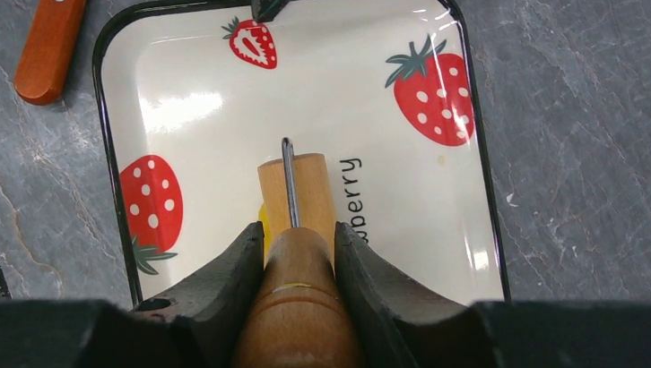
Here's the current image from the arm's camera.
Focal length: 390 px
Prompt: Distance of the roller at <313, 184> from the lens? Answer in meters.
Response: 0.21 m.

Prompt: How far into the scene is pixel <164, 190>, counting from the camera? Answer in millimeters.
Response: 263 mm.

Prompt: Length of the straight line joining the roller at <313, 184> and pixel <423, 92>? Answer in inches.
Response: 5 in.

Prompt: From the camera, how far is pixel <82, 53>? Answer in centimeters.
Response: 26 cm.

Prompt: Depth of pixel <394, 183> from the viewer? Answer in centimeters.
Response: 30 cm.

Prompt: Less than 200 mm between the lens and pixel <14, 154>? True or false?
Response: False.

